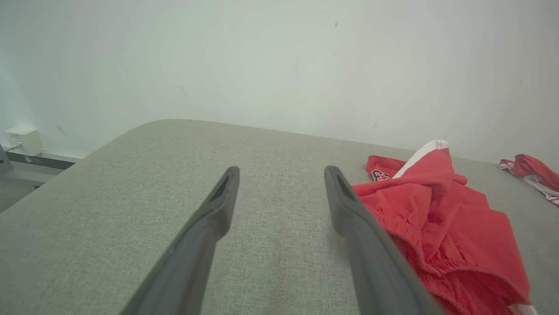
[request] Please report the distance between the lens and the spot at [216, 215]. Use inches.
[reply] 3.1
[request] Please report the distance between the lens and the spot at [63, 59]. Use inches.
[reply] 22.9
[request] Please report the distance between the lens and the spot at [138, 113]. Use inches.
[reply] 25.6
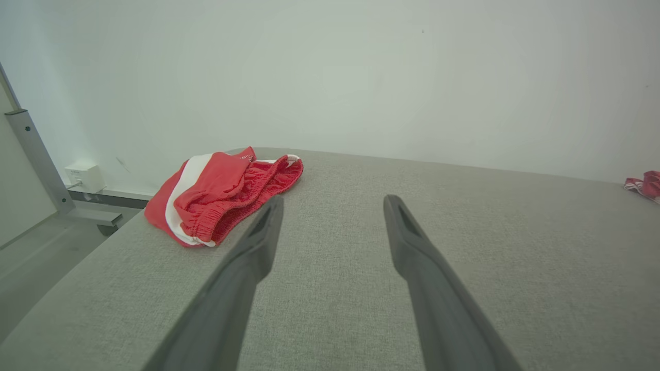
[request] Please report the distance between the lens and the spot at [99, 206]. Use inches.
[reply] 32.4
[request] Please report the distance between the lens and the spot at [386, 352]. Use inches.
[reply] 7.5
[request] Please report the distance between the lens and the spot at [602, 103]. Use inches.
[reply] 22.5
